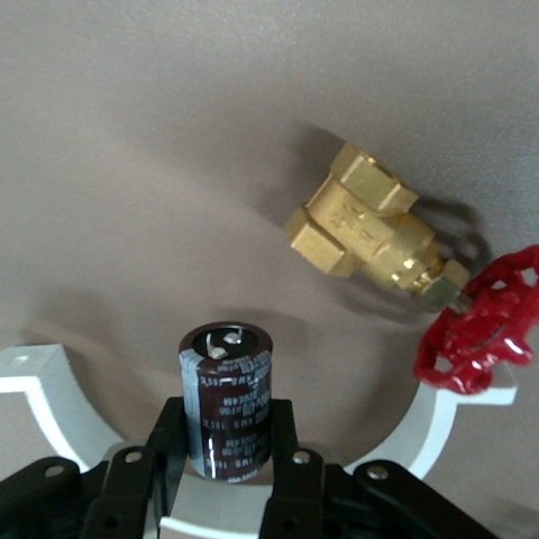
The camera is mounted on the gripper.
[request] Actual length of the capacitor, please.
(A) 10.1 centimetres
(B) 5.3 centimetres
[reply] B
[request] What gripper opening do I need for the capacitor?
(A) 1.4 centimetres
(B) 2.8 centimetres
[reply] B
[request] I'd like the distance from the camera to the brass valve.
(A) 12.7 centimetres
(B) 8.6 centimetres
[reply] A
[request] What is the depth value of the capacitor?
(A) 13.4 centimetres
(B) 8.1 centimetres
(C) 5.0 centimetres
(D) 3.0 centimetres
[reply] A
